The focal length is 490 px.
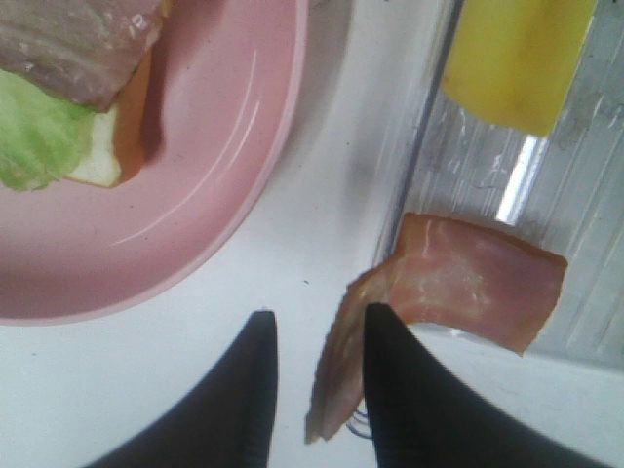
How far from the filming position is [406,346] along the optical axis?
9.5 cm

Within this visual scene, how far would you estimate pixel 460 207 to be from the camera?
0.165 m

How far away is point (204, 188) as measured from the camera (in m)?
0.166

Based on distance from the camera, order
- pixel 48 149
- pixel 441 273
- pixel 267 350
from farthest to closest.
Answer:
pixel 441 273, pixel 48 149, pixel 267 350

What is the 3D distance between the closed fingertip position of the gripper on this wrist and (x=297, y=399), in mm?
90

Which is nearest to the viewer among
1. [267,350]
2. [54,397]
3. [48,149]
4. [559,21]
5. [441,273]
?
[559,21]

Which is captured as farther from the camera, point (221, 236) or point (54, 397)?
point (54, 397)

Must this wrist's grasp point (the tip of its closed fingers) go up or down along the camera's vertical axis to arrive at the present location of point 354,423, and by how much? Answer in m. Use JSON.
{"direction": "down", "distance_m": 0.054}

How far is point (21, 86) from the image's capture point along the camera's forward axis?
13.7 centimetres

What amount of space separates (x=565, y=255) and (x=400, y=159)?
0.066m

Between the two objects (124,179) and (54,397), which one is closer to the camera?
(124,179)

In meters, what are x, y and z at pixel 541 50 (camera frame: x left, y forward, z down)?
(-0.034, 0.074, -0.025)

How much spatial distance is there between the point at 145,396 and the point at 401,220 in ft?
0.427

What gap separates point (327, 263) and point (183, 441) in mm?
111

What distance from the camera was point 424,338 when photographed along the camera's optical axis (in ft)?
0.602

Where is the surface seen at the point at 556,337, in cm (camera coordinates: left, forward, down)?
(-8.9, 17.9, 4.4)

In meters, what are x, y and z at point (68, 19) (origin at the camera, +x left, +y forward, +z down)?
(0.063, 0.127, -0.050)

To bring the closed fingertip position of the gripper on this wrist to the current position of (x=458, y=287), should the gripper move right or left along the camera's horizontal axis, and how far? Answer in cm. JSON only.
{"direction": "right", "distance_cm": 5.1}

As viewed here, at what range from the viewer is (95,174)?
147mm

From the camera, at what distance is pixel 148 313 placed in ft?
0.622

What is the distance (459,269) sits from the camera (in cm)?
16.6

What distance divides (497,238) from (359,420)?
0.318ft

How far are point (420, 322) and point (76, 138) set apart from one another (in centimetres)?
12.8

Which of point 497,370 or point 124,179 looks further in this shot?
point 497,370

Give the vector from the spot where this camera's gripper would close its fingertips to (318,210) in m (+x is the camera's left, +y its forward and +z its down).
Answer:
(-0.002, 0.047, -0.033)

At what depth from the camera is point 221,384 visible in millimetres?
84

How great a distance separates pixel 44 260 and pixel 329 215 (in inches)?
4.07
